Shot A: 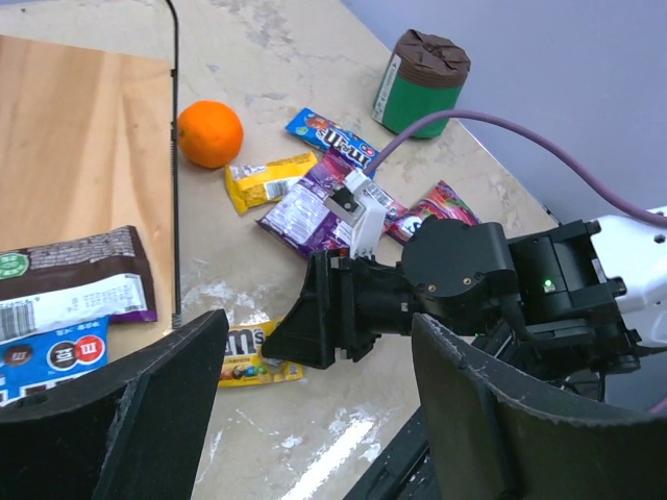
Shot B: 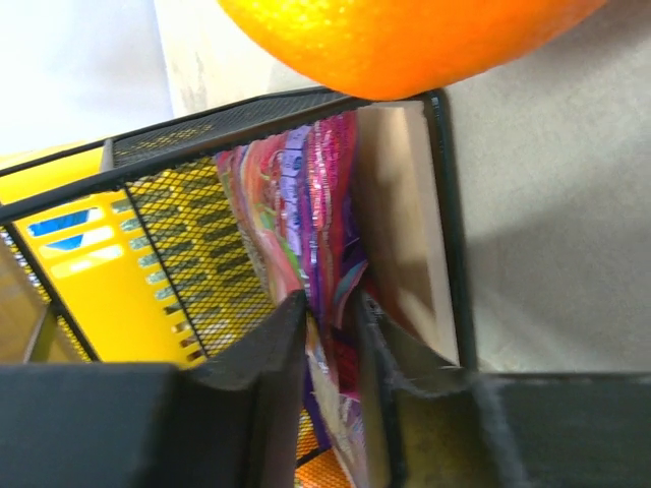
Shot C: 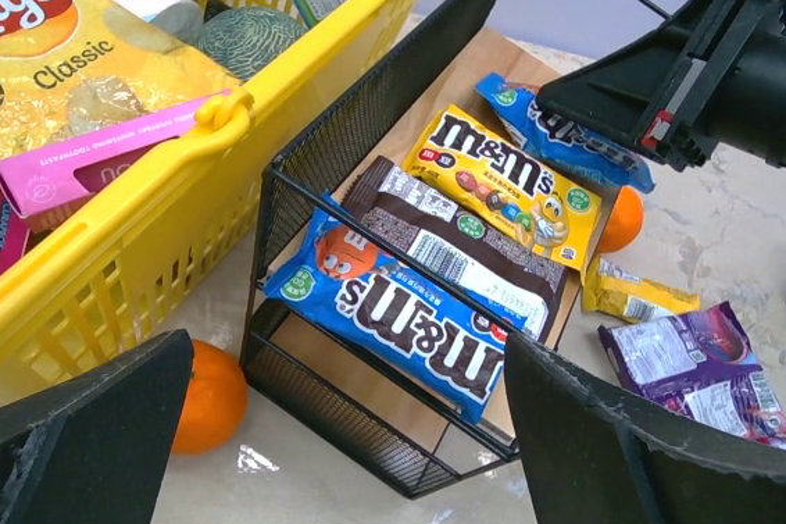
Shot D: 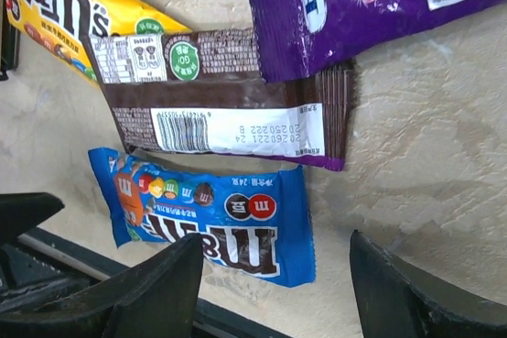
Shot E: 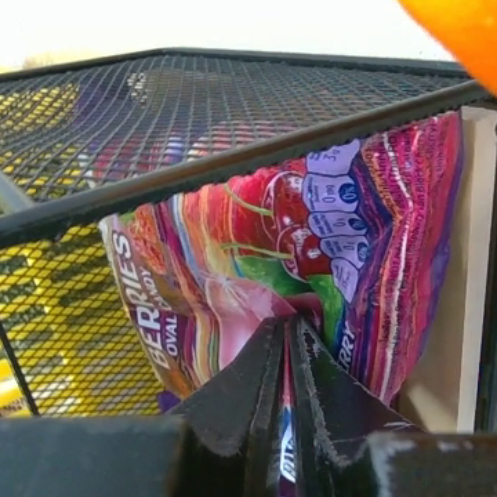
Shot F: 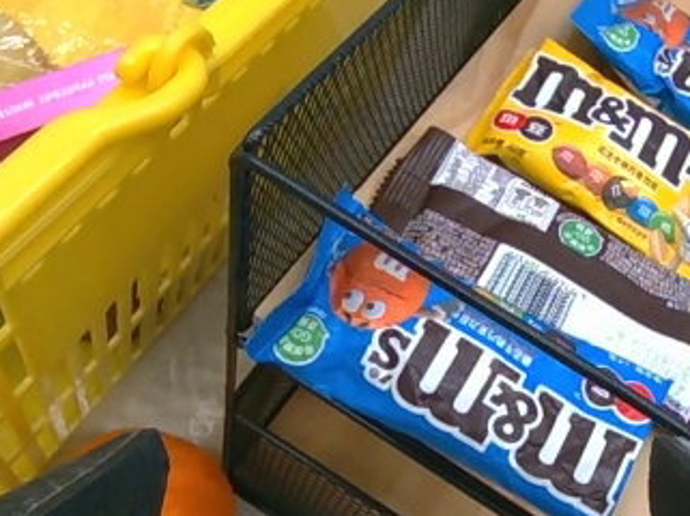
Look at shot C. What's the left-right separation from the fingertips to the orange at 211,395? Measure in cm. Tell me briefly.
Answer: Should be 9.3cm left.
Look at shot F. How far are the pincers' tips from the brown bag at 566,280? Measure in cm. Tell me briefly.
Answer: About 14.5cm from the brown bag at 566,280.
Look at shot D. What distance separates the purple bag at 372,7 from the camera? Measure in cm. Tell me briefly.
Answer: 10.8cm from the camera.
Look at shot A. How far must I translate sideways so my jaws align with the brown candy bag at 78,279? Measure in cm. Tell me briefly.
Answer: 13.5cm left, approximately.
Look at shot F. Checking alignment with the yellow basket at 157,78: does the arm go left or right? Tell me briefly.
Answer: Should be left.
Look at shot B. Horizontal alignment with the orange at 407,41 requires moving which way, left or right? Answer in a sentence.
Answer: It's right for the orange at 407,41.
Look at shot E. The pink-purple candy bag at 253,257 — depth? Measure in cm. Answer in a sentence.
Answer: It's roughly 12.5cm from the lens.
